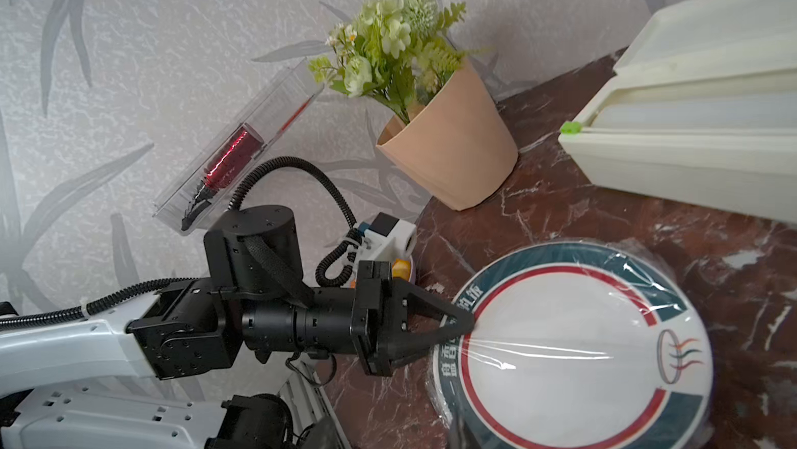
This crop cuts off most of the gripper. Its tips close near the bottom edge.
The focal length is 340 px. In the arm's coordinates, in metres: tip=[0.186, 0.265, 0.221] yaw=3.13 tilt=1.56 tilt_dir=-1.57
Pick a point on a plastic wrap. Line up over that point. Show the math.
Plastic wrap: pixel (575, 380)
Spot straight below the gripper: below the picture
Error right in the picture ≈ 0.014 m
Error up in the picture ≈ 0.109 m
Picture right, in the arm's axes = (cos(yaw), sin(yaw)) = (cos(3.13), sin(3.13)) = (-1.000, 0.012)
Picture up, in the arm's axes = (-sin(yaw), cos(yaw)) = (-0.012, -1.000)
Move = error right × picture right + error up × picture up = 0.014 × (-1.000, 0.012) + 0.109 × (-0.012, -1.000) = (-0.015, -0.109) m
Goal = tip + move = (0.186, 0.265) + (-0.015, -0.109) = (0.171, 0.156) m
Distance to move = √((-0.015)² + (-0.109)²) = 0.110 m
Lined up already (within 0.02 m)? 0.110 ≥ 0.02, so no
